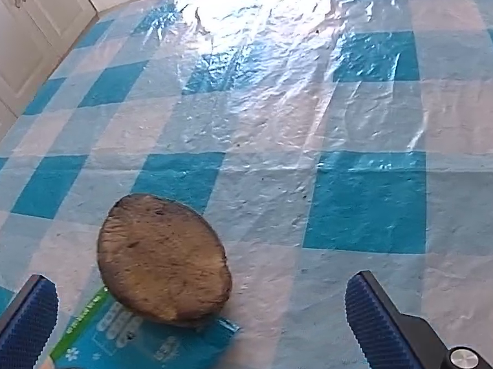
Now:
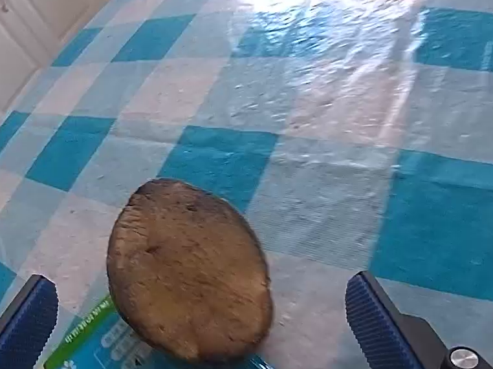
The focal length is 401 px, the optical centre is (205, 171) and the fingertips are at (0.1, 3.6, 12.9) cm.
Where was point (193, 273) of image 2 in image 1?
[166, 258]
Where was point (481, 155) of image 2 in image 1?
[390, 147]
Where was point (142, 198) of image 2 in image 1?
[120, 210]
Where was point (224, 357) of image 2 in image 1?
[196, 314]
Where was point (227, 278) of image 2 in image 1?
[193, 259]
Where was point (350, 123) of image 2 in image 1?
[282, 137]
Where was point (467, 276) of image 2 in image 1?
[385, 238]
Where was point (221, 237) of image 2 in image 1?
[185, 231]
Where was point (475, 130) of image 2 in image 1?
[384, 128]
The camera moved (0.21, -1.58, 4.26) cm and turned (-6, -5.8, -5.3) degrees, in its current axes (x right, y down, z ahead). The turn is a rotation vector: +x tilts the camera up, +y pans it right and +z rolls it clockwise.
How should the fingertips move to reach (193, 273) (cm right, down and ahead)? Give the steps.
Match in image 1: (166, 258)
Lens distortion: small
With the camera's turn undone = (166, 258) rotated by (6, 5.8, 5.3) degrees = (201, 213)
Parallax in y = 213 - 273 = -60 px
Pixels from centre = 213 - 171 = 42 px
Depth = (focal length · move down - pixels from centre · move ahead) / parallax = (401 · (-1.58) - 42 · 4.26) / (-60) = (-633.58 - 178.92) / (-60) = -812.5 / (-60) = 13.5 cm
Right of the camera = (x - centre x) · depth / focal length = (193 - 205) · 13.5 / 401 = -0.4 cm
Down from the camera = (y - centre y) · depth / focal length = (273 - 171) · 13.5 / 401 = 3.4 cm
Offset = (right, down, depth) - fingertips = (-0.4, 3.4, 13.5) - (0.1, 3.6, 12.9) = (-0.5, -0.2, 0.6) cm
Between the fingers? maybe
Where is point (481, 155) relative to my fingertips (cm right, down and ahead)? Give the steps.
Match in image 1: (390, 147)
Lens distortion: too large to triangulate
Depth by eye ≈ 13.5 cm
Right of the camera ≈ 11.3 cm
Down from the camera ≈ -0.7 cm
Offset = (right, down, depth) - fingertips = (11.3, -0.7, 13.5) - (0.1, 3.6, 12.9) = (11.2, -4.3, 0.6) cm
Between the fingers? no
